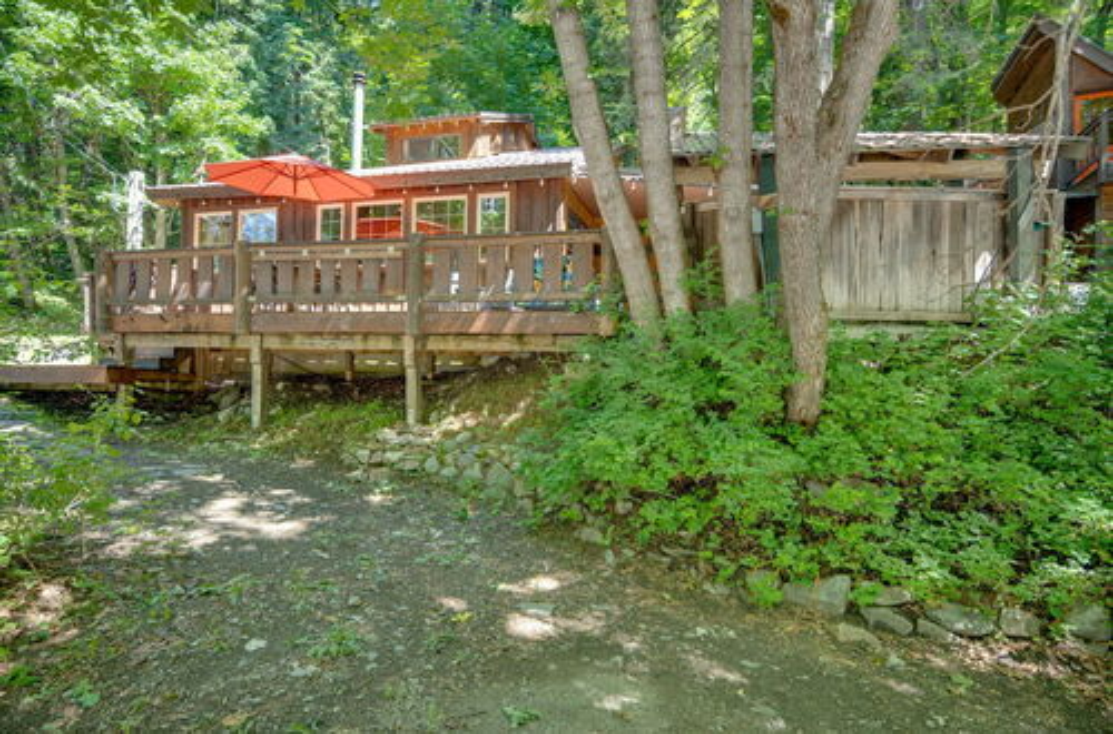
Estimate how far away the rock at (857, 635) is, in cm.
381.0
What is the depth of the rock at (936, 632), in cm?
390.0
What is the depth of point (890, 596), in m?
4.039
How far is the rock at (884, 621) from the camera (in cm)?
396.8
